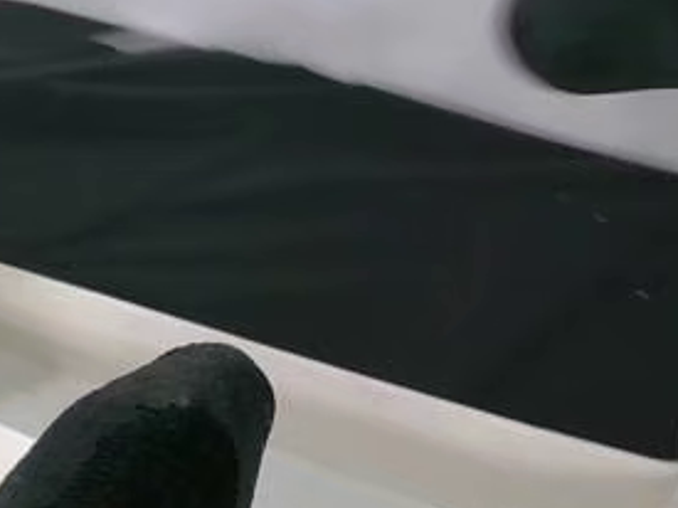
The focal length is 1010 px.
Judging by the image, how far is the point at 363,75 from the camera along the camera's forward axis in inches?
22.54

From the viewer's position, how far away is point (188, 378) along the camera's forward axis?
93 millimetres

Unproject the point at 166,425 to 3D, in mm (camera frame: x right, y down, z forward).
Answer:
(-13, 14, 83)

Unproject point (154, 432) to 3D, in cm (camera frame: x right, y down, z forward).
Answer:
(-1.4, 1.4, 8.2)

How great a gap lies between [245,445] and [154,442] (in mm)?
15

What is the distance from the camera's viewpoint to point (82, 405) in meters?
0.087

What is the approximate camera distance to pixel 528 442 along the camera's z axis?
9.68 inches

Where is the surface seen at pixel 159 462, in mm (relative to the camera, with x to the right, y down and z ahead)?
(-13, 16, 80)

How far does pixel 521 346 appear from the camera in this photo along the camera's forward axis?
334 millimetres

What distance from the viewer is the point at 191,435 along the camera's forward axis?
0.085 metres

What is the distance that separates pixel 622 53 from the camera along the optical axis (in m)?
0.146

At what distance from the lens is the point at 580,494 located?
243 mm

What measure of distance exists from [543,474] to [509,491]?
0.013 metres

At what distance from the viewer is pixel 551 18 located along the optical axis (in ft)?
0.475
